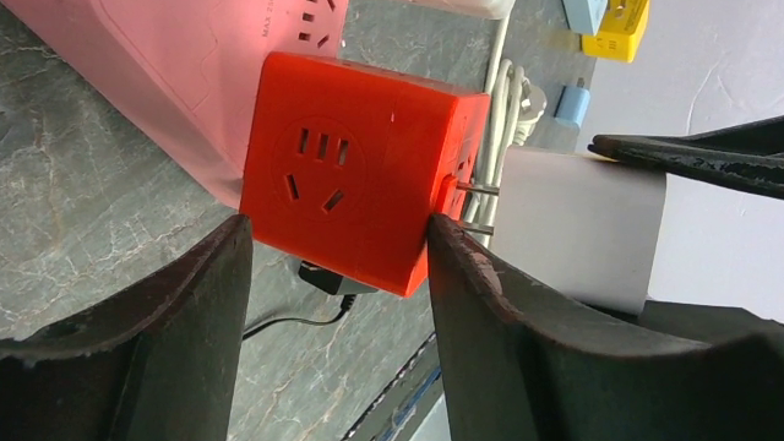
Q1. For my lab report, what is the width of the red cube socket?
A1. 6.6 centimetres

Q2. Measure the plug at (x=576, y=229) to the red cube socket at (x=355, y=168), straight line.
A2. 6.2 centimetres

